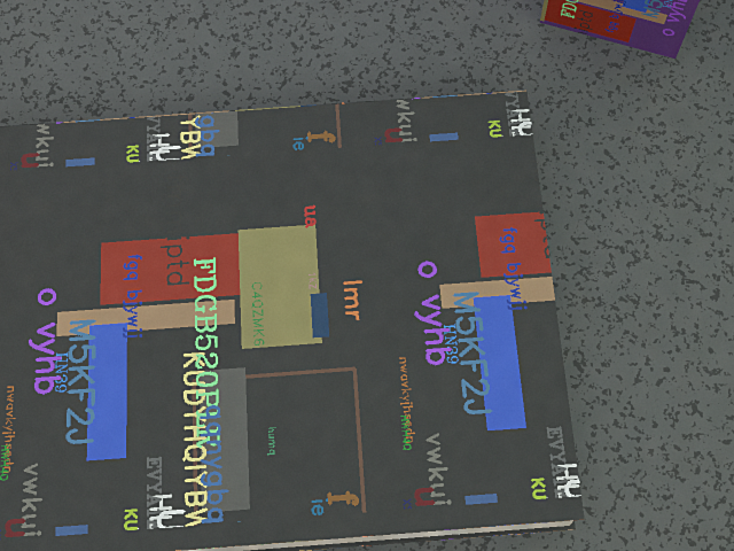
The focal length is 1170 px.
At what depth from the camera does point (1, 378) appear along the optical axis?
0.419 m

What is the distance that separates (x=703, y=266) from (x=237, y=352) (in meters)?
0.183

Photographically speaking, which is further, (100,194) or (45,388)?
(100,194)

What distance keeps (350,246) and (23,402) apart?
129mm

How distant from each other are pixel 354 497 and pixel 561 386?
3.26 inches

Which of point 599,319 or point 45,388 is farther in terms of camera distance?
point 599,319

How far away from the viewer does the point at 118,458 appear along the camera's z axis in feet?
1.338

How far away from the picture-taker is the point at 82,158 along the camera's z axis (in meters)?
0.450

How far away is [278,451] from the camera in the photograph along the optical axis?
40.7 cm

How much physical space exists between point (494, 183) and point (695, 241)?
84mm

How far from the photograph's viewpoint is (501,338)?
420 millimetres

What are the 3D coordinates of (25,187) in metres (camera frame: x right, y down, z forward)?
(-0.129, -0.033, 0.446)

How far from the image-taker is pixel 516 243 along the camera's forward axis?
433 millimetres

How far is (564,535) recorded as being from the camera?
417 millimetres

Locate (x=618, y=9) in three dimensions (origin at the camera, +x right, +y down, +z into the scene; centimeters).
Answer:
(10.1, -10.7, 46.8)

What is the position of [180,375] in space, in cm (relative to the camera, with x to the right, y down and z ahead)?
(-6.6, 3.6, 41.8)

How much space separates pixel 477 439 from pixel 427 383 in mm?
26

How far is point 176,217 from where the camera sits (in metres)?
0.441

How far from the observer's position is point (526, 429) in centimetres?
40.8

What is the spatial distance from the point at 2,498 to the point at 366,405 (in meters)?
0.129
